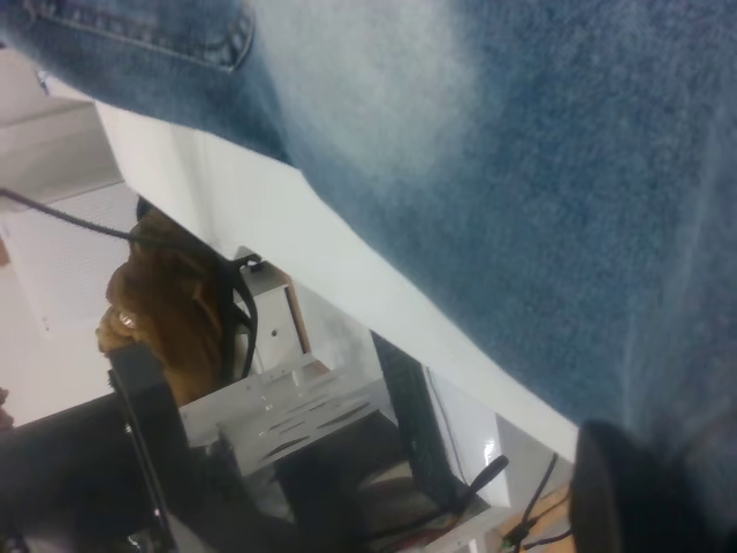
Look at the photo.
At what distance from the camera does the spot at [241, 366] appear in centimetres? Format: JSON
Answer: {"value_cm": 267.1}
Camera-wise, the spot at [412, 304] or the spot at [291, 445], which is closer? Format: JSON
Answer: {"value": "spot at [412, 304]"}
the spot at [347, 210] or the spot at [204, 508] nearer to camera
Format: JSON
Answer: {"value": "spot at [347, 210]"}
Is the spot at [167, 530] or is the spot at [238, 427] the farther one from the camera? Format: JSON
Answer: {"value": "spot at [238, 427]"}
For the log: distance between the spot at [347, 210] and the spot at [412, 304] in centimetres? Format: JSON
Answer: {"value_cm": 4.7}
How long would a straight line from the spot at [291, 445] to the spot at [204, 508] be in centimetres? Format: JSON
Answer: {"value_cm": 92.0}
